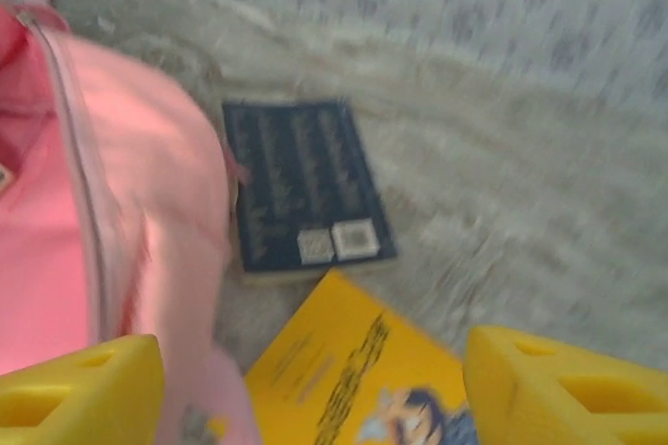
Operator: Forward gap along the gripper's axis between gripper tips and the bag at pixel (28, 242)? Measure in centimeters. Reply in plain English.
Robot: 17.3 cm more.
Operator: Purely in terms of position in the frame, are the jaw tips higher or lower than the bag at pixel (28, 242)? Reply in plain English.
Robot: The jaw tips are lower in the frame.
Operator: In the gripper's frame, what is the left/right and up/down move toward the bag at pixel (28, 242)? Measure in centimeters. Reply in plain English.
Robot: It's 16.4 cm left and 9.1 cm down.
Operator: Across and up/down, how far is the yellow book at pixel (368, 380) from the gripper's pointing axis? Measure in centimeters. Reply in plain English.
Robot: You'd move 4.2 cm right and 20.6 cm down.
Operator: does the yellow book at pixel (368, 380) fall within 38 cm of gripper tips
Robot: yes
